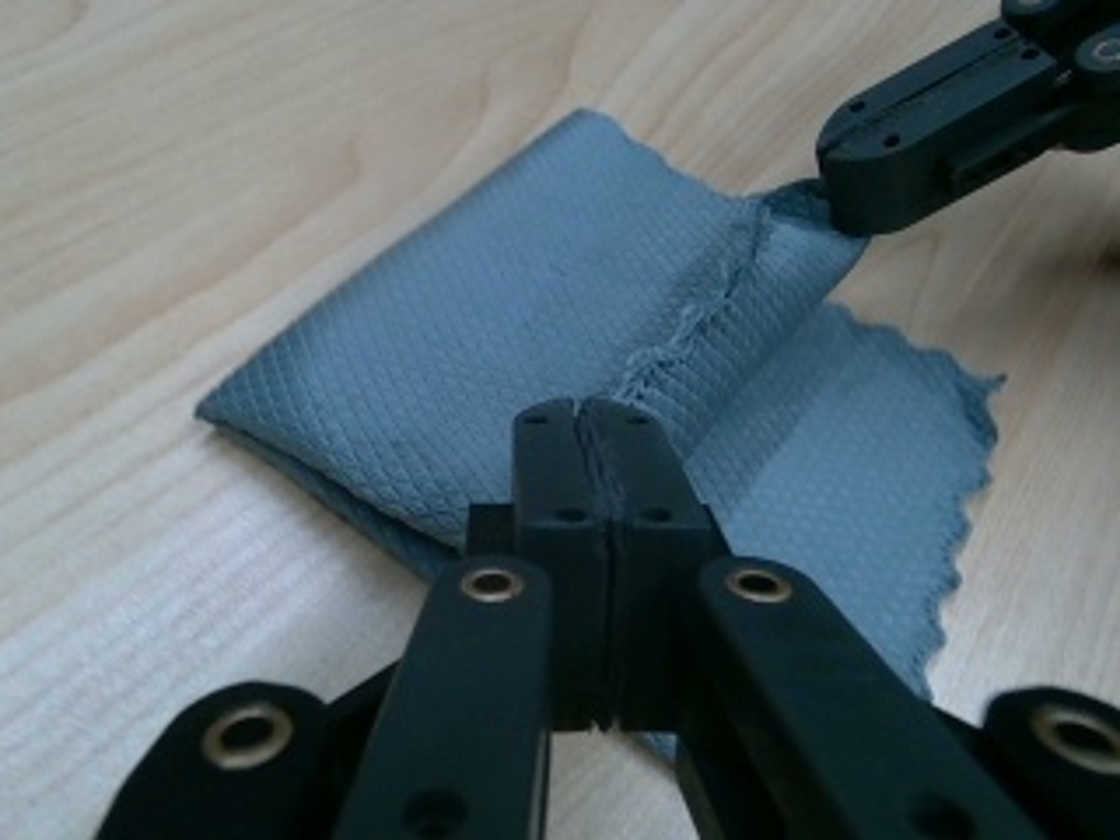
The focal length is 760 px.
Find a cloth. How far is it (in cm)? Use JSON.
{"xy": [603, 281], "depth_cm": 16.6}
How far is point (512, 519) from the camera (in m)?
0.089
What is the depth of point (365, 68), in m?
0.222
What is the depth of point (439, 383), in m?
0.137
